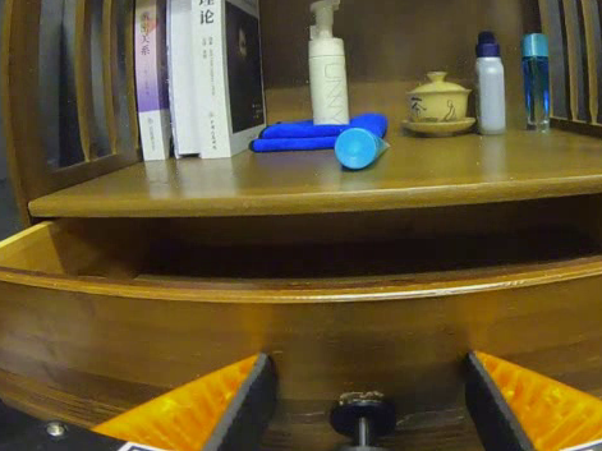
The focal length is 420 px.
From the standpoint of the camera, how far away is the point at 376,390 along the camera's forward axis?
150 mm

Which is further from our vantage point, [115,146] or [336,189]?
[115,146]

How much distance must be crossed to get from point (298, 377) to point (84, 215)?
0.727ft

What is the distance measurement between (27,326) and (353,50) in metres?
0.54

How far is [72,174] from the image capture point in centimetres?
34.8

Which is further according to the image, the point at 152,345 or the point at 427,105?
the point at 427,105

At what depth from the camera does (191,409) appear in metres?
0.11

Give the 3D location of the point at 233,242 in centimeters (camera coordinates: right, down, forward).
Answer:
(-8.0, 2.3, 48.6)

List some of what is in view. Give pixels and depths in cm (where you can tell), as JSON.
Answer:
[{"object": "folded blue cloth", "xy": [299, 134], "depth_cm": 44.3}, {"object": "saucer", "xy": [440, 129], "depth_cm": 44.6}, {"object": "slim blue bottle", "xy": [534, 81], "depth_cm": 43.3}, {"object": "white pump bottle", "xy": [329, 65], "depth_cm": 44.7}, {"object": "drawer knob", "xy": [363, 449]}, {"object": "countertop", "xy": [431, 180], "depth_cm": 25.4}]

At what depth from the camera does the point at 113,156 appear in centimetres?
41.9

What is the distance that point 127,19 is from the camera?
0.40m

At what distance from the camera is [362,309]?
140 mm

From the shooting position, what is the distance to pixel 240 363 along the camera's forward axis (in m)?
0.15

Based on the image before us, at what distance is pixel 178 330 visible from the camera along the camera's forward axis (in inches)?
6.08

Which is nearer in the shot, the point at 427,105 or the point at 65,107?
the point at 427,105

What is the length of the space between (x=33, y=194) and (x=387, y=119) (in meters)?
0.46

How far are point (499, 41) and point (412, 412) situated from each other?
57.2 centimetres

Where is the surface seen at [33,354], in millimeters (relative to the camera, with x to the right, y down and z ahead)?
(-144, 81, 178)
